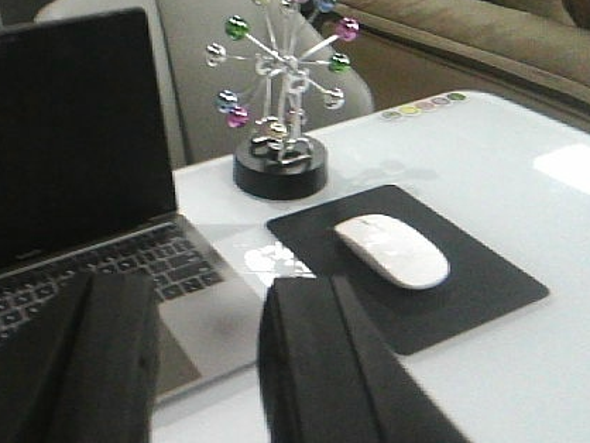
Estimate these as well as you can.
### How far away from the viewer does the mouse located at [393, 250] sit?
0.610 meters

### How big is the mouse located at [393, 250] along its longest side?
0.105 meters

